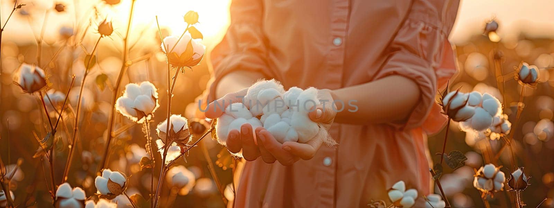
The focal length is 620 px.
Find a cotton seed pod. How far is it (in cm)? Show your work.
Pixel: (183, 51)
Edges: (161, 45), (203, 55)
Size in pixels = √((203 - 161)² + (55 - 45)²) = 43 px
True size ≈ 7.5 cm
Distance = focal length · true size / size in pixels = 620 · 7.5 / 43 = 108.1 cm
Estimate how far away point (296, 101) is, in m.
1.13
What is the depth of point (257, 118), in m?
1.17
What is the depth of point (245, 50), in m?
1.52
